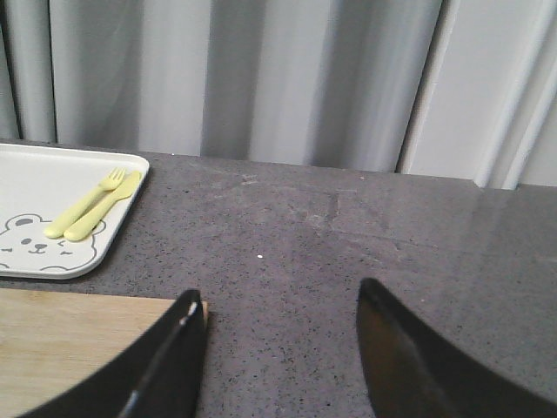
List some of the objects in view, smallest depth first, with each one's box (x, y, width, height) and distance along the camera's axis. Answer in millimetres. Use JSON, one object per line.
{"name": "wooden cutting board", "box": [0, 289, 173, 128], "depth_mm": 330}
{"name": "white tray", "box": [0, 144, 149, 136], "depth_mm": 548}

